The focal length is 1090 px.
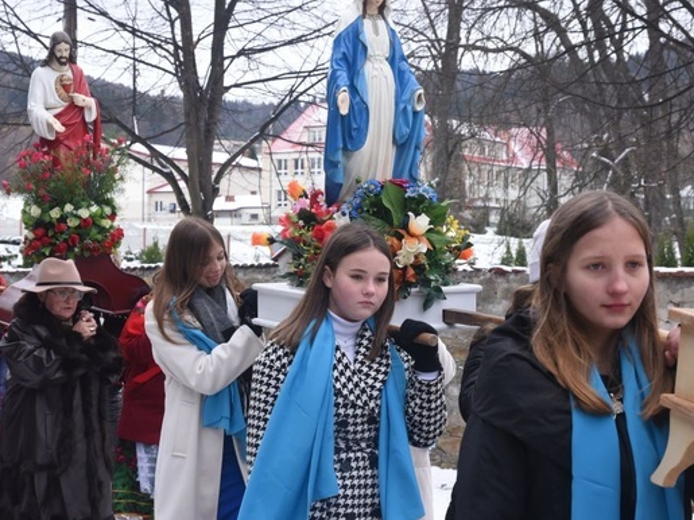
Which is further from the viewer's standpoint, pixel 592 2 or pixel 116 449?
pixel 592 2

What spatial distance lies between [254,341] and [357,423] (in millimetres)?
1092

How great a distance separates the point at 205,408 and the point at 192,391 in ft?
0.31

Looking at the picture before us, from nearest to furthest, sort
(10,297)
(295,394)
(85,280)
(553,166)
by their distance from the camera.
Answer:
(295,394)
(10,297)
(85,280)
(553,166)

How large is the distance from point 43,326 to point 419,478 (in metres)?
2.06

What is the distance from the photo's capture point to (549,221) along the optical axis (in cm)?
268

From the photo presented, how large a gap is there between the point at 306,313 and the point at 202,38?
1301cm

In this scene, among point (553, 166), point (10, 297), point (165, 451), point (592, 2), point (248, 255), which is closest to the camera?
point (165, 451)

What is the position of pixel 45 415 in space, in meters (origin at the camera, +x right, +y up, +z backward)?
(-1.44, -0.74, -5.16)

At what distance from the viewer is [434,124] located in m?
20.4

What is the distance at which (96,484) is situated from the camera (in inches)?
203

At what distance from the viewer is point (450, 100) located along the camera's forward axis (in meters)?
18.6

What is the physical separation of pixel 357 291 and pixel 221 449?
143cm

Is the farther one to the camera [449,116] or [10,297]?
[449,116]

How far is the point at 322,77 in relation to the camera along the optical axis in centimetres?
1599

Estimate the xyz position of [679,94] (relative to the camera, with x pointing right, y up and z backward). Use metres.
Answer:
(3.49, 1.73, -11.69)

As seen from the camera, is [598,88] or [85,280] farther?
[598,88]

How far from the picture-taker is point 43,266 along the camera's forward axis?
5.17 meters

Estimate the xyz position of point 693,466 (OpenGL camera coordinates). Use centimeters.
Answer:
(75, -45, -240)

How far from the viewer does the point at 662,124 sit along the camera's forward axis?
1490cm

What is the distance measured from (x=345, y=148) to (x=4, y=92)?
1341 cm

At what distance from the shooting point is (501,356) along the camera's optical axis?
2.41m

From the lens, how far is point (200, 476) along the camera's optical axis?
465 centimetres
